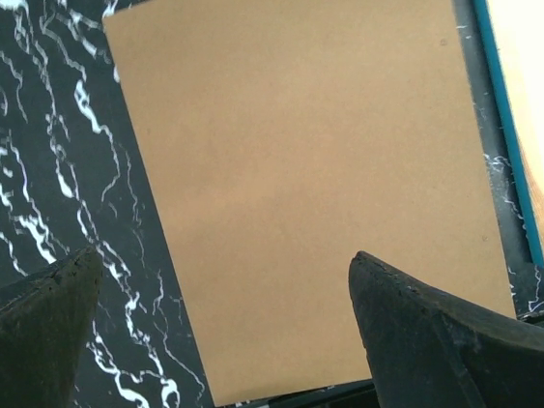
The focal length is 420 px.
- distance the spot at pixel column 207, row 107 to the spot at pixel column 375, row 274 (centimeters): 30
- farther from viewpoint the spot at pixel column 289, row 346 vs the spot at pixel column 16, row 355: spot at pixel column 289, row 346
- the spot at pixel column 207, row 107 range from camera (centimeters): 39
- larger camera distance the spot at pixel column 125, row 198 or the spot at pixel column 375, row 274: spot at pixel column 125, row 198
